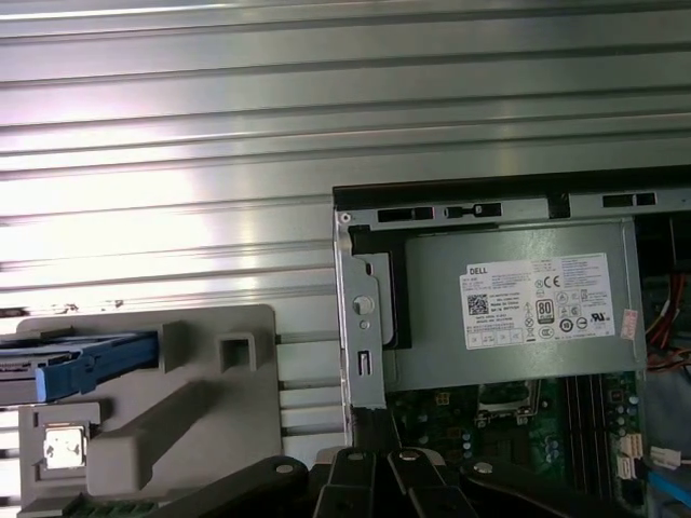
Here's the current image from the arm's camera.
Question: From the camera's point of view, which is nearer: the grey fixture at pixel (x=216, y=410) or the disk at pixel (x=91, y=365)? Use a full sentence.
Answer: Of the grey fixture at pixel (x=216, y=410) and the disk at pixel (x=91, y=365), nearest the camera position is the disk.

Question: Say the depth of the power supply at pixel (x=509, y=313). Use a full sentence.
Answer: The camera sees the power supply at pixel (x=509, y=313) at a depth of 21.5 cm.

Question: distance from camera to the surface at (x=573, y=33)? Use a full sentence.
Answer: The surface at (x=573, y=33) has a depth from the camera of 38.8 cm.

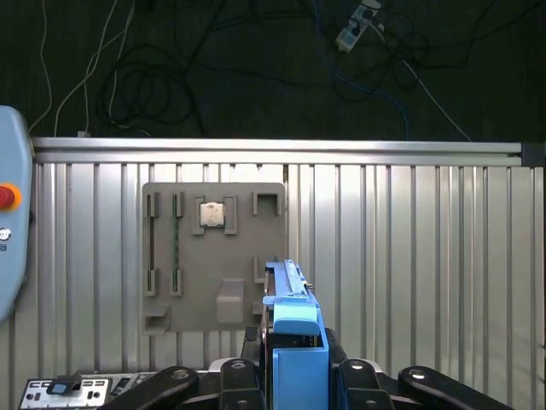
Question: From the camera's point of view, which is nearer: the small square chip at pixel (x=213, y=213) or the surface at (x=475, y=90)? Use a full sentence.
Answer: Of the small square chip at pixel (x=213, y=213) and the surface at (x=475, y=90), nearest the camera position is the small square chip at pixel (x=213, y=213).

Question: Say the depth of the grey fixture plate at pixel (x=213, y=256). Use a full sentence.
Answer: The camera sees the grey fixture plate at pixel (x=213, y=256) at a depth of 49.3 cm.

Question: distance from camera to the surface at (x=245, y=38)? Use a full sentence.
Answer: The surface at (x=245, y=38) has a depth from the camera of 133.0 cm.

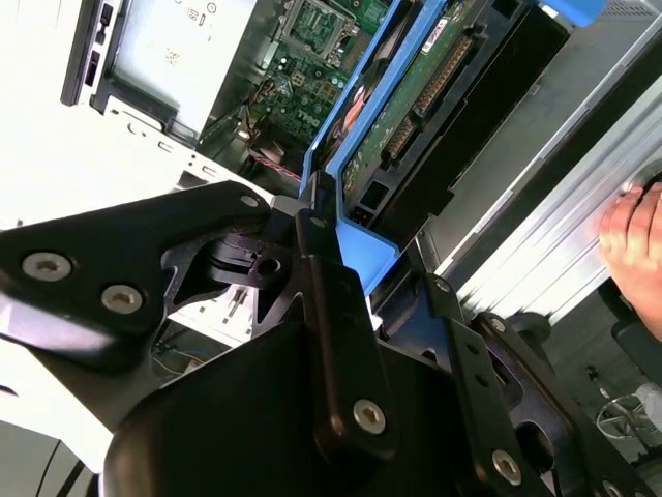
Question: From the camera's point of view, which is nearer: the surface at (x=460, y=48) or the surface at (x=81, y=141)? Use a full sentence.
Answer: Of the surface at (x=460, y=48) and the surface at (x=81, y=141), nearest the camera position is the surface at (x=460, y=48).

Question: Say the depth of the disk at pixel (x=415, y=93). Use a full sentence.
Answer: The camera sees the disk at pixel (x=415, y=93) at a depth of 12.8 cm.

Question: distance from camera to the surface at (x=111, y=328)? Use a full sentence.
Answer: The surface at (x=111, y=328) has a depth from the camera of 6.3 cm.

